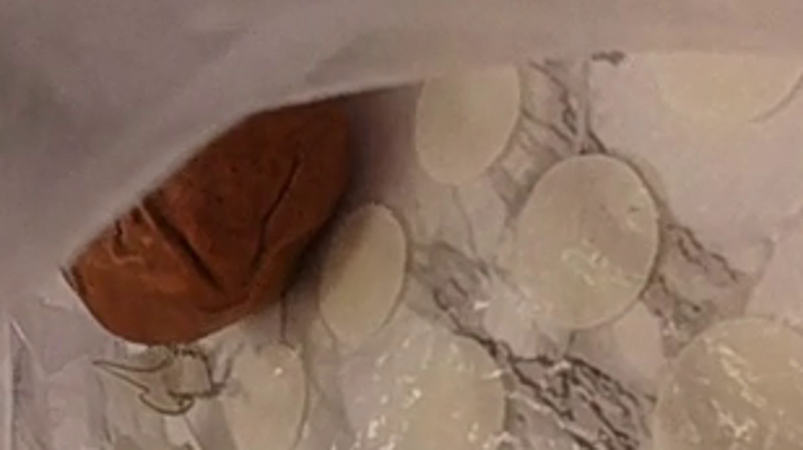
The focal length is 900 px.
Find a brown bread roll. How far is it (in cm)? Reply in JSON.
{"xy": [209, 248], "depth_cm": 18.5}
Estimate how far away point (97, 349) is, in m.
0.293
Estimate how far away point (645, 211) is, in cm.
14.0
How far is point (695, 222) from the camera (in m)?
0.132
